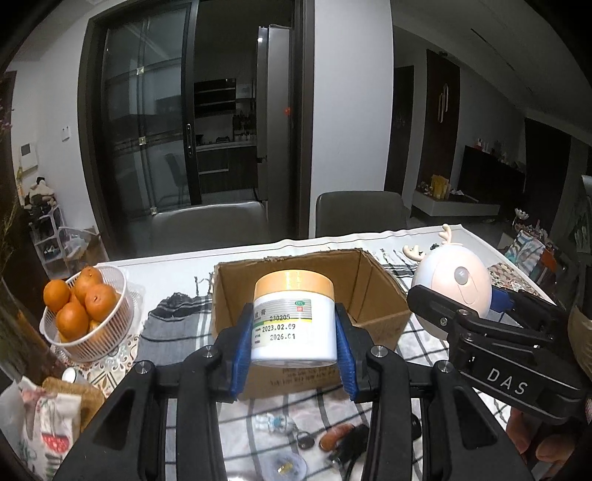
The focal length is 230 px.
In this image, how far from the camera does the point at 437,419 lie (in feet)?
0.144

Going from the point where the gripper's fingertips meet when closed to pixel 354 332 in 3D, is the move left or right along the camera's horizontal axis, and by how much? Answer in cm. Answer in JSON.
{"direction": "right", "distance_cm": 2.6}

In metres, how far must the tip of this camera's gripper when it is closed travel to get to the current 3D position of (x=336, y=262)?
0.236

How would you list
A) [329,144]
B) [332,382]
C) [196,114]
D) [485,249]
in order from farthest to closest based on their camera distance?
[196,114] → [329,144] → [485,249] → [332,382]

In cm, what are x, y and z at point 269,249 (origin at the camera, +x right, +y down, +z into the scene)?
(-6.7, -0.5, 63.1)

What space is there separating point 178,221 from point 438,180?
2.772 meters

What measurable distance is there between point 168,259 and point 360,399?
64.4 cm

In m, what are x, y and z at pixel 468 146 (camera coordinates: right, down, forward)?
(2.422, -1.455, 2.204)

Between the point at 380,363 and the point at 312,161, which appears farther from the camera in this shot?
the point at 312,161

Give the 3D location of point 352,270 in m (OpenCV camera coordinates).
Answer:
(0.099, 0.031, 0.371)

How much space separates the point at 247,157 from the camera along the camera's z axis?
9.927ft

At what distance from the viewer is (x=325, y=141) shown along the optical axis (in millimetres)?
1319

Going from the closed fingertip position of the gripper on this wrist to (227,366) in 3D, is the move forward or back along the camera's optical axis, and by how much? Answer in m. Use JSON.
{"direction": "back", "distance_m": 0.060}

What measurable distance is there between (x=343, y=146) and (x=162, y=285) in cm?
133.1

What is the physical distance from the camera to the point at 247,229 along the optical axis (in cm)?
65.2

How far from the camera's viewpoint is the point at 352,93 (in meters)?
1.168

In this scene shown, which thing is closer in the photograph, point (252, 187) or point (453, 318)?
point (453, 318)

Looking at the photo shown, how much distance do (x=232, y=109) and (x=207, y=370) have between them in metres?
3.649

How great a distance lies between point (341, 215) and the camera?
2.426 ft

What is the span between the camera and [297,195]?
1.539 m

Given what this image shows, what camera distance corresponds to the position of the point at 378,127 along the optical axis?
1327mm

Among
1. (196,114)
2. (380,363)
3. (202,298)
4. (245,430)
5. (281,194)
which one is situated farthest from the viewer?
(196,114)

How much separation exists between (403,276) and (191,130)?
4.519ft

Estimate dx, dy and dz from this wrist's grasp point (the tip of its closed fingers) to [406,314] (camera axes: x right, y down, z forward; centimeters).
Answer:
(13.2, 3.9, 10.4)

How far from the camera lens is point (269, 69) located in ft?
3.867

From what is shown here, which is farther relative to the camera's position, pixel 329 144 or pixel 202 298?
pixel 329 144

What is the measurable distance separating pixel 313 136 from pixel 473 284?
1383 mm
